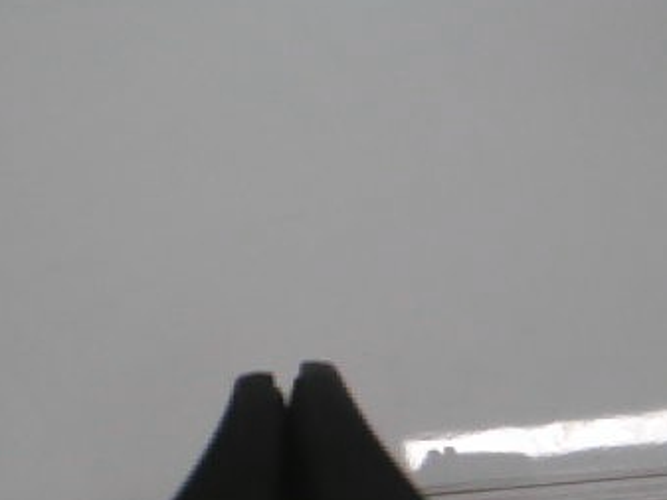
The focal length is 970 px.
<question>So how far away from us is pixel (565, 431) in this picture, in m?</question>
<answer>0.297 m from the camera.</answer>
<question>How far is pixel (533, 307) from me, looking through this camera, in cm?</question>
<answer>Somewhere near 30.5 cm.</answer>
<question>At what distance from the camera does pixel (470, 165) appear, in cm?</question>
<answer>Approximately 31.6 cm.</answer>
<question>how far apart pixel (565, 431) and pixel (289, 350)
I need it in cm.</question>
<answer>Roughly 8.7 cm.</answer>
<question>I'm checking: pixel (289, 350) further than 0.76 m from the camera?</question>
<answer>No.</answer>
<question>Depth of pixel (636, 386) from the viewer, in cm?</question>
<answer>Its depth is about 29.6 cm.</answer>
